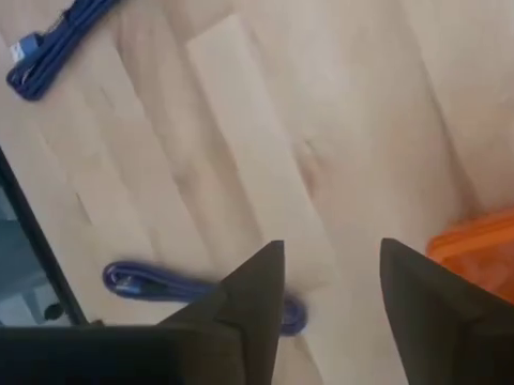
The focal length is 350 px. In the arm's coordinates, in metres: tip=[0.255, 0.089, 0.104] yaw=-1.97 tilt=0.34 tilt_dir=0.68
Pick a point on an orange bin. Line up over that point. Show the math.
Orange bin: at (513, 251)
Spot straight below the gripper: (374, 189)
Gap right in the picture ≈ 0.082 m
Gap up in the picture ≈ -0.032 m
Picture right, in the arm's axes = (cos(yaw), sin(yaw)) = (cos(-1.97), sin(-1.97)) = (-0.389, -0.921)
Picture up, in the arm's axes = (-sin(yaw), cos(yaw)) = (0.921, -0.389)
Move = gap right × picture right + gap up × picture up = 0.082 × (-0.389, -0.921) + (-0.032) × (0.921, -0.389) = (-0.061, -0.063) m
Target = tip + move = (0.255, 0.089) + (-0.061, -0.063) = (0.194, 0.026) m
Distance to move = √((-0.061)² + (-0.063)²) = 0.088 m
Lined up already (within 0.02 m)? 0.088 ≥ 0.02, so no
